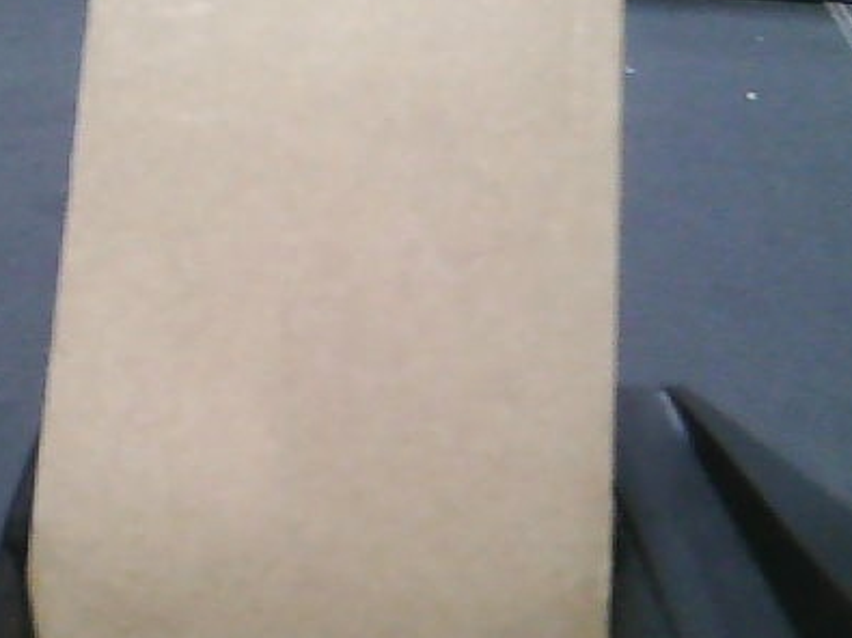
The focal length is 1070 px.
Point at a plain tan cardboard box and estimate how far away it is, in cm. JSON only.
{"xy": [324, 507], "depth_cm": 8.2}
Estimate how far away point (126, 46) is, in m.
0.09
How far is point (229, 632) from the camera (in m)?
0.08
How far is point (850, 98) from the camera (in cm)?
83.5
